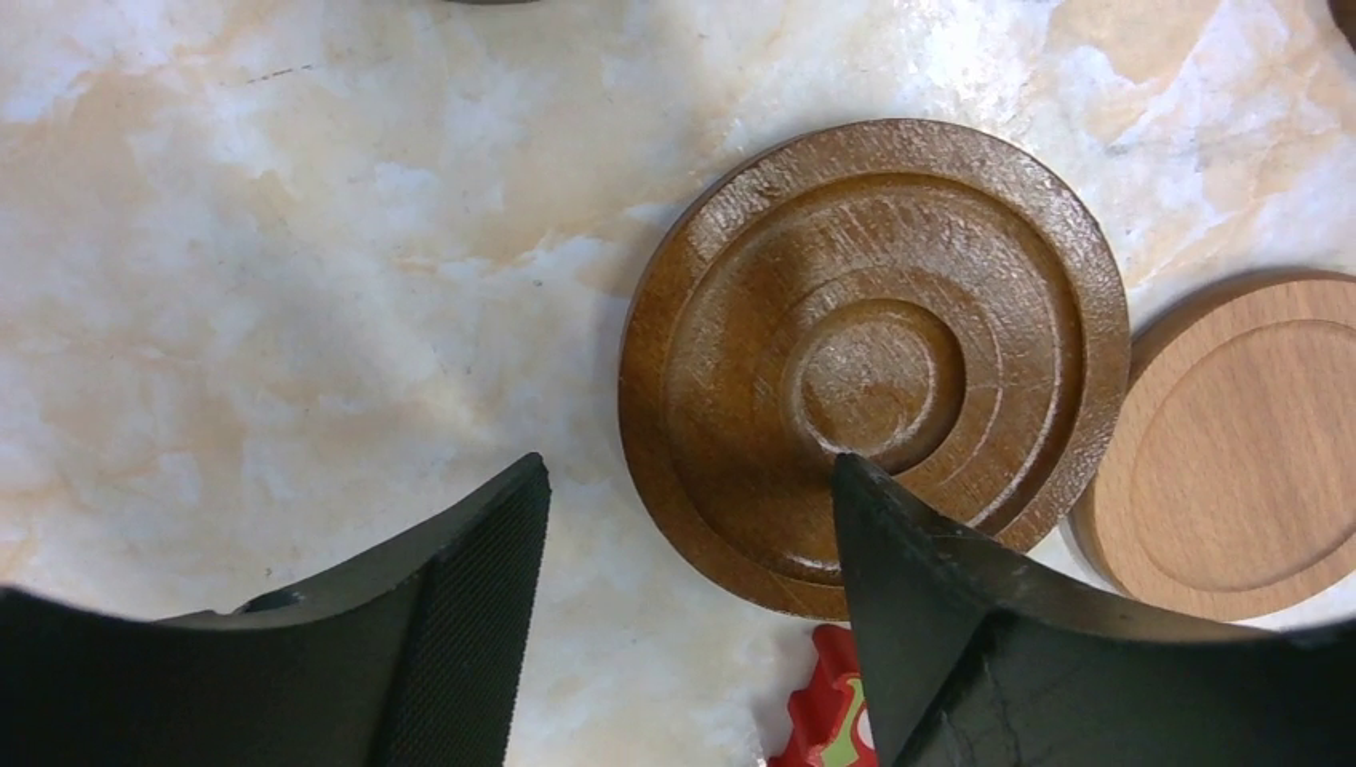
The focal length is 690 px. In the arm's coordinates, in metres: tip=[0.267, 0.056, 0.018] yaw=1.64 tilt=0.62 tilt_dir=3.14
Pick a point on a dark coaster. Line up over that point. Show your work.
Dark coaster: at (872, 320)
Going straight down, the gripper lands at: (689, 473)
Gap right in the image ≈ 0.038 m
Gap up in the image ≈ 0.032 m
Image right, in the arm's axes = (cos(yaw), sin(yaw)) = (cos(1.64), sin(1.64)) = (-0.069, 0.998)
Image up, in the arm's axes = (-sin(yaw), cos(yaw)) = (-0.998, -0.069)
Move = gap right × image right + gap up × image up = 0.038 × (-0.069, 0.998) + 0.032 × (-0.998, -0.069) = (-0.035, 0.036) m
Goal = tip + move = (0.267, 0.056) + (-0.035, 0.036) = (0.232, 0.092) m
Length of the move = √((-0.035)² + 0.036²) = 0.050 m
Lined up before the move (within 0.02 m)? 0.050 ≥ 0.02, so no
